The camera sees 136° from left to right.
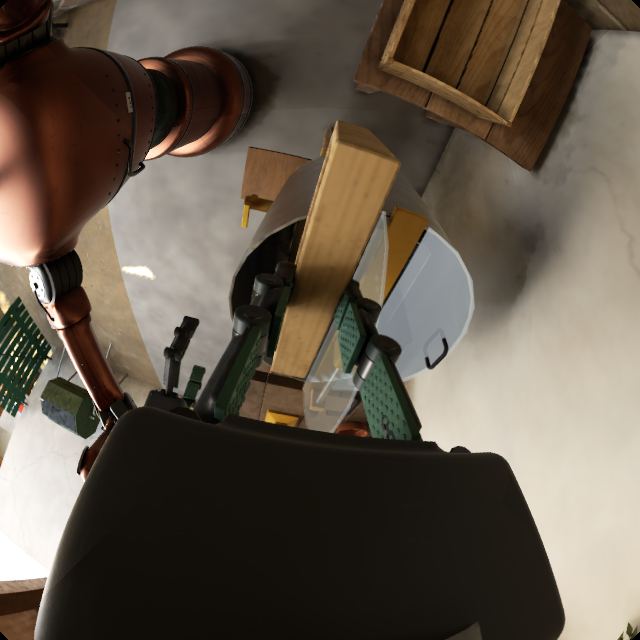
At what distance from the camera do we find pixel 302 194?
38.4 cm

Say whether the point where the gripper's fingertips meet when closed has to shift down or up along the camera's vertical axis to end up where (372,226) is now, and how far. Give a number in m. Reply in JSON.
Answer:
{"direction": "up", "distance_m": 0.034}

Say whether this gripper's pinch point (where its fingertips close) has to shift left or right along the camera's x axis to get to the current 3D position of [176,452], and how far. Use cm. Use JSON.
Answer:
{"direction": "left", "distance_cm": 2.0}

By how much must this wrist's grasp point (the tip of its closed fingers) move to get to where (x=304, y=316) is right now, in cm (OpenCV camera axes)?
(-0.7, 1.1, 1.0)

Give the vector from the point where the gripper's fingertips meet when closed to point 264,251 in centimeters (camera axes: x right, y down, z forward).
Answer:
(-13.2, -15.4, 46.5)

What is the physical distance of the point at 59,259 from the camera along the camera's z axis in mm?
334

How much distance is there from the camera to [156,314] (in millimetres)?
1937

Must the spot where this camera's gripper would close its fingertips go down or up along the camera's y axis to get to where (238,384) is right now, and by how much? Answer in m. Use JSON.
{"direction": "down", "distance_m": 0.033}

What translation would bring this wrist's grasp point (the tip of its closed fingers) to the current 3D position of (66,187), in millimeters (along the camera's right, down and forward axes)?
(-360, -176, 59)

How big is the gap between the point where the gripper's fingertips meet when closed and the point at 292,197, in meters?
0.30

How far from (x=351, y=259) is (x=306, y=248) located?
25 millimetres

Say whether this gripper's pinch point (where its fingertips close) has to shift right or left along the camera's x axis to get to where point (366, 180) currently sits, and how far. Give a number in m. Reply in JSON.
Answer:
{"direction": "right", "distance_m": 0.025}

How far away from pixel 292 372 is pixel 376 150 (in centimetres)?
18.3

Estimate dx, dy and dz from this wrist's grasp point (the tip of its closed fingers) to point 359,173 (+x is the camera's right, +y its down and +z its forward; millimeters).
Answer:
(21, -53, -60)

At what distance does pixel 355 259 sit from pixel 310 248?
25 millimetres

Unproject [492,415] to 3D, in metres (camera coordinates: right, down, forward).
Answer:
(0.408, 0.226, 0.519)

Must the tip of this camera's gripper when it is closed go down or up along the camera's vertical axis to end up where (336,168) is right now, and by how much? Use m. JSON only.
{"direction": "up", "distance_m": 0.055}

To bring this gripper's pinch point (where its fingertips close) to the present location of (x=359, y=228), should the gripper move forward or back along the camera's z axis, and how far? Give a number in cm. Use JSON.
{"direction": "back", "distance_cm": 3.9}

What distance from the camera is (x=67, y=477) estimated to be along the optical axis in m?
1.73

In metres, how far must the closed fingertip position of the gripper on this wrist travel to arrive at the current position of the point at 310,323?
0.02
